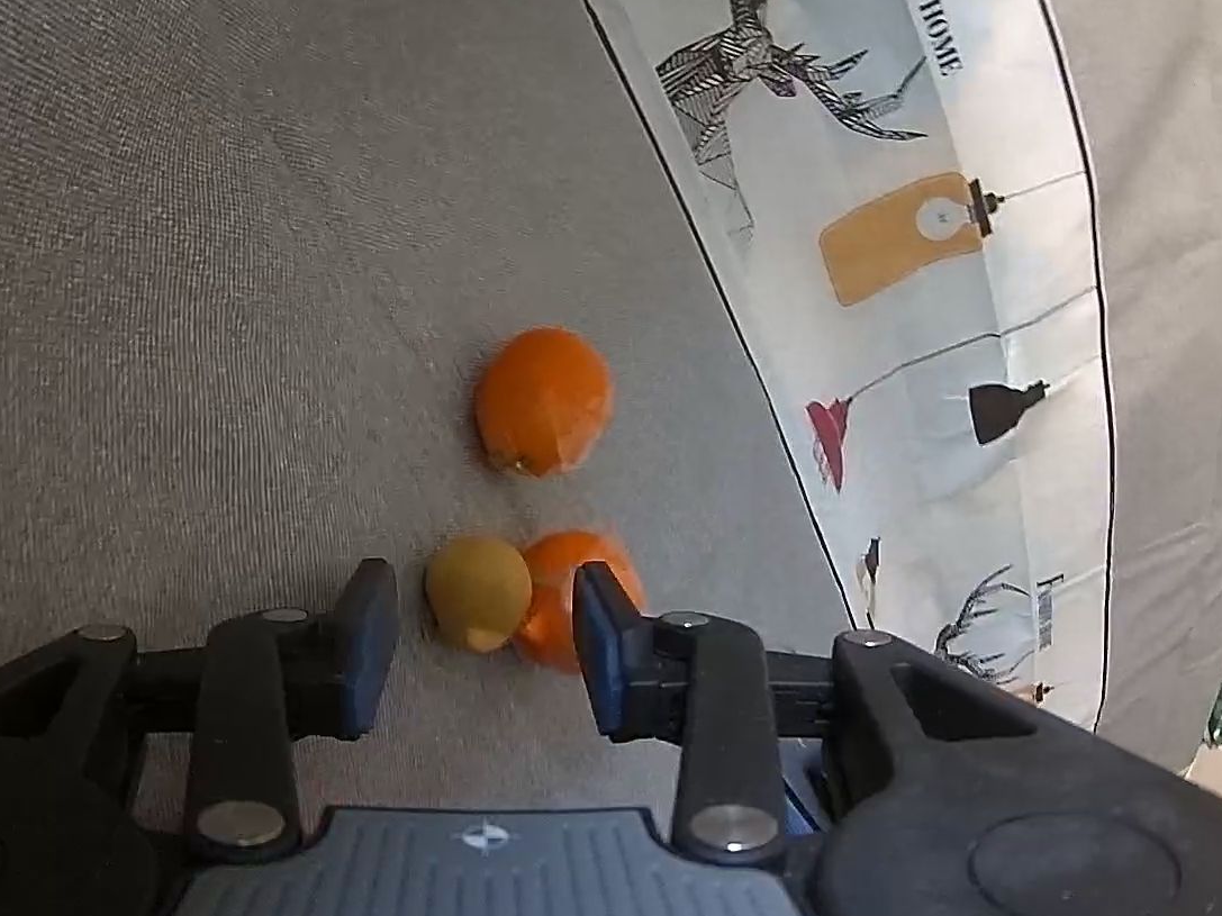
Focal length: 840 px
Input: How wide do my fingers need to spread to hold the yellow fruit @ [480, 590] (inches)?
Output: About 1.0 inches
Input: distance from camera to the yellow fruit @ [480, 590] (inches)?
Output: About 7.4 inches
